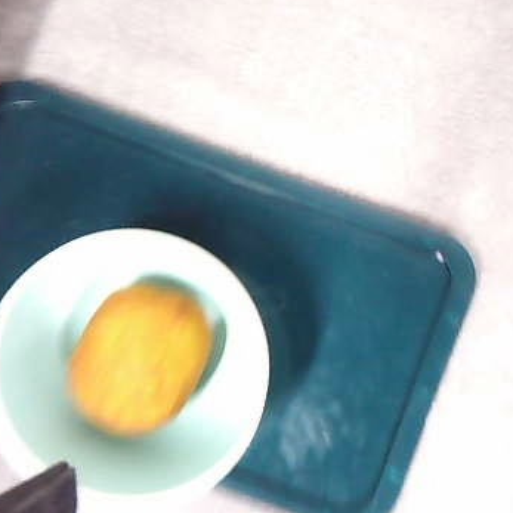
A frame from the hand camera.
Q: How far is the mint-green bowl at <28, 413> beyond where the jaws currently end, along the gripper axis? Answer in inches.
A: Roughly 6.3 inches.
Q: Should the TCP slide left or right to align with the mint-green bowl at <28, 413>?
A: From what I can see, left.
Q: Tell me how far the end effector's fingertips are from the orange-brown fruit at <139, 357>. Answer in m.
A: 0.190 metres, roughly.
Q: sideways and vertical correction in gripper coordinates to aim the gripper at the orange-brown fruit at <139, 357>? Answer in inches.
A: It's 3.2 inches left and 1.9 inches down.
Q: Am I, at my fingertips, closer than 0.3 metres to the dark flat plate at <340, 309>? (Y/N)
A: Y.
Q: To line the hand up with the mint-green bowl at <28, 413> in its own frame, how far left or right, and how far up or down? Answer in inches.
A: The gripper should go 5.1 inches left and 2.9 inches down.
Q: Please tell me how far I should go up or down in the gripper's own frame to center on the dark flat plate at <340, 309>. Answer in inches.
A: The gripper's vertical error to the dark flat plate at <340, 309>, expressed in its own frame, is 1.8 inches down.
